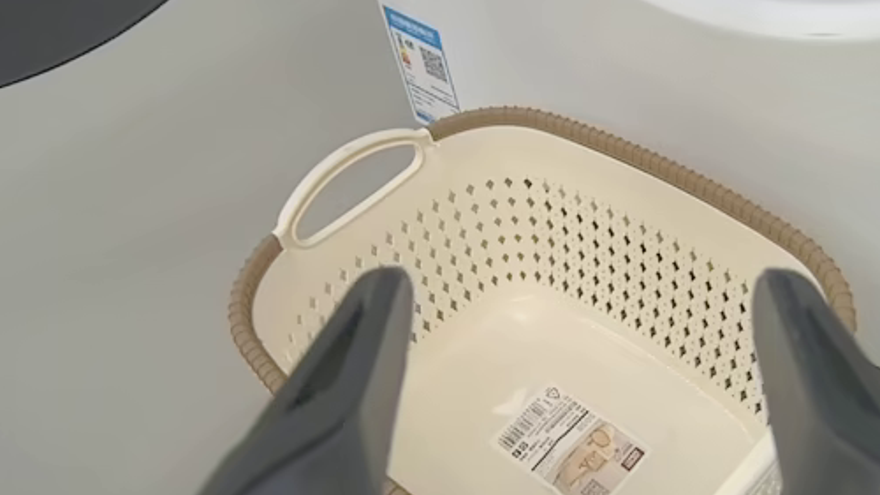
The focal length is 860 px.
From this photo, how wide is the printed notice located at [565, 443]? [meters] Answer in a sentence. The printed notice located at [565, 443] is approximately 0.047 m in width.
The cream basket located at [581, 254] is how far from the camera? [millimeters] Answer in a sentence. In this image, the depth of the cream basket located at [581, 254] is roughly 545 mm.
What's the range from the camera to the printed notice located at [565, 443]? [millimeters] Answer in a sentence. The camera is separated from the printed notice located at [565, 443] by 483 mm.
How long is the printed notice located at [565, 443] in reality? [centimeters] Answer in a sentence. The longest side of the printed notice located at [565, 443] is approximately 7.0 cm.
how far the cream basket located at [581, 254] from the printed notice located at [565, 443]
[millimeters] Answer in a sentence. The cream basket located at [581, 254] and the printed notice located at [565, 443] are 117 mm apart.
